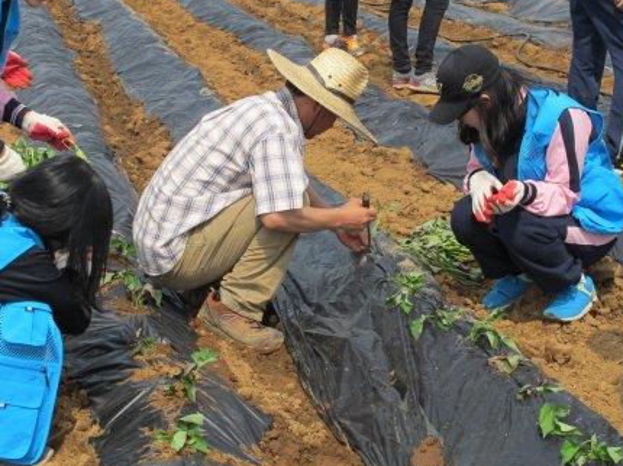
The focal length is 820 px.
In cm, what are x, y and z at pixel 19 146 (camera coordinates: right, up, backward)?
(-166, 49, -465)

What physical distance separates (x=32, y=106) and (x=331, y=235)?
10.5 ft

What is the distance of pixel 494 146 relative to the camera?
321 cm

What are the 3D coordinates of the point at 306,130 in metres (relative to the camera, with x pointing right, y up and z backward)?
(-0.02, 0.41, -3.25)

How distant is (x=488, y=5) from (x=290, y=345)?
6834 millimetres

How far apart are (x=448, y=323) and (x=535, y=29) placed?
17.9 ft

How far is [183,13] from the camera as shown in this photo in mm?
9677

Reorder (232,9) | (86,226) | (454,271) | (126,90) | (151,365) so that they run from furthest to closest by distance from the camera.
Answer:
(232,9) > (126,90) > (454,271) > (151,365) > (86,226)

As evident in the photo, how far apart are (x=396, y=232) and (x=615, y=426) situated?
169 cm

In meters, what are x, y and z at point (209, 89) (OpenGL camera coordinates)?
(-0.82, 1.15, -6.52)

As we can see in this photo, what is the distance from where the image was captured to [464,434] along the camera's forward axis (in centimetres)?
276

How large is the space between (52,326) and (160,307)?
98 centimetres

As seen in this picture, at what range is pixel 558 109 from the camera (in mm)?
3066

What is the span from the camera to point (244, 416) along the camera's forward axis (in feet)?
9.72

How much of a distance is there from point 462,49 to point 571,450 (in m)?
1.49

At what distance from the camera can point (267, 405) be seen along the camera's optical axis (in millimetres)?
3125

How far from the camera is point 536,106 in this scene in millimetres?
3106

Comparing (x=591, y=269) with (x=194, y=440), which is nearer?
(x=194, y=440)

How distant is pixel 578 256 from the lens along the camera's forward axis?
3351 mm

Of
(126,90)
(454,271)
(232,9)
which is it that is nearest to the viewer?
(454,271)

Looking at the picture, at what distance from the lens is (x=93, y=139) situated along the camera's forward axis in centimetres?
541

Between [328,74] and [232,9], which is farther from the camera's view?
[232,9]

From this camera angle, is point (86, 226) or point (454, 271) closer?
point (86, 226)
